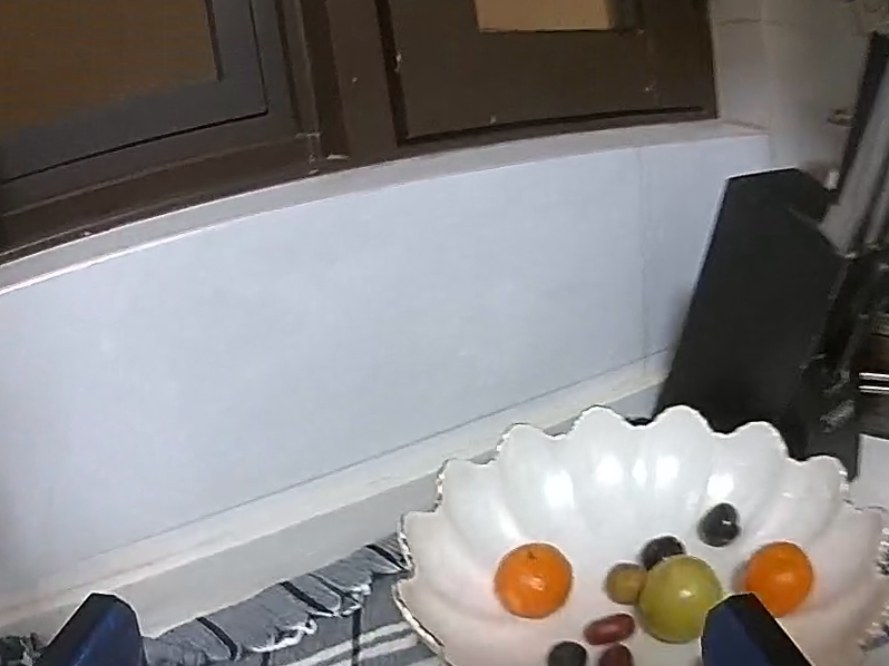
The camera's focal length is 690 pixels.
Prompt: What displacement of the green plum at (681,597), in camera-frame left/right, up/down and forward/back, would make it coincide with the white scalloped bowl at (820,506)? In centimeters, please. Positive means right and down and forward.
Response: (10.8, -4.0, 3.1)

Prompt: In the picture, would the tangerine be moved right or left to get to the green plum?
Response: right

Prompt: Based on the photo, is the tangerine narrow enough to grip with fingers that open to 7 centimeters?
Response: yep

